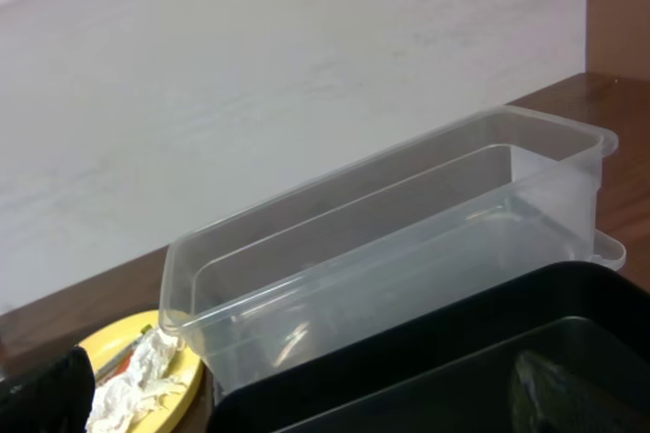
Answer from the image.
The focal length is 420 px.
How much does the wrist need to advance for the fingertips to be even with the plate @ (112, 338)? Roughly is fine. Roughly 0.28 m.
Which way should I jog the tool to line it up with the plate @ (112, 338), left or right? Left.
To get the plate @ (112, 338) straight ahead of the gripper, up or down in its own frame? Down.
